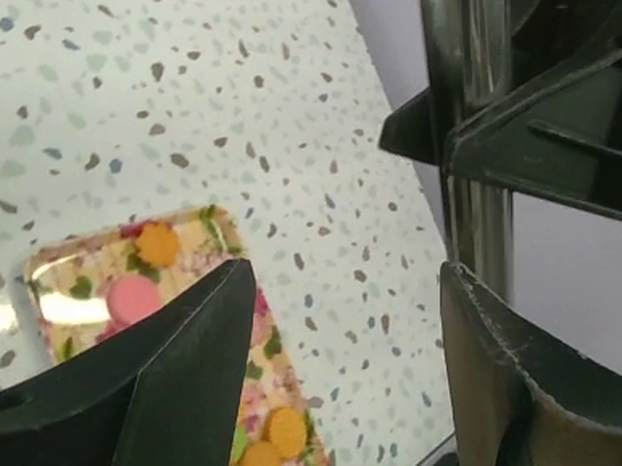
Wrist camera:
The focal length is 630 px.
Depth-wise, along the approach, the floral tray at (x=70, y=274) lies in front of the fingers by 20.0 centimeters.
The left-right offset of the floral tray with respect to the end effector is 24.7 centimeters to the left.
